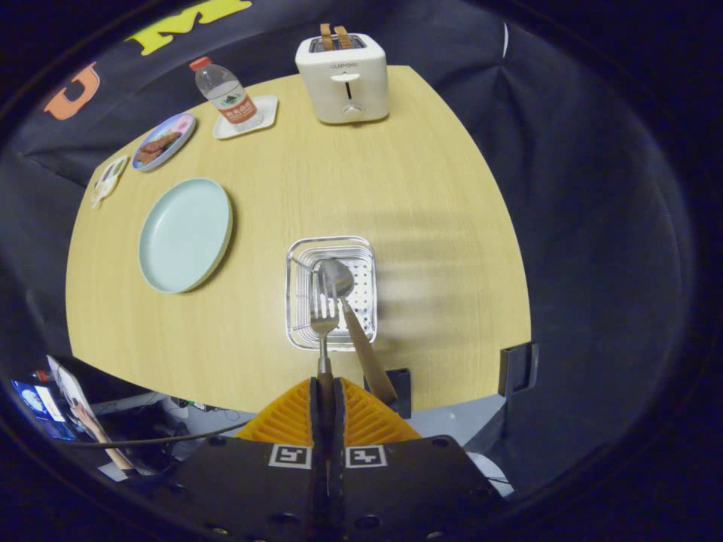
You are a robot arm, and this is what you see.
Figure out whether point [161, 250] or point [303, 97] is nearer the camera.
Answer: point [161, 250]
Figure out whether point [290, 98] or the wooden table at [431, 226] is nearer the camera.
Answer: the wooden table at [431, 226]
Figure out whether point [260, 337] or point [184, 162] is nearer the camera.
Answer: point [260, 337]
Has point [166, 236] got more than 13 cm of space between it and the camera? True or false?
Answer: true
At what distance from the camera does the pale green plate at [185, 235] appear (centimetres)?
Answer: 32.1 cm
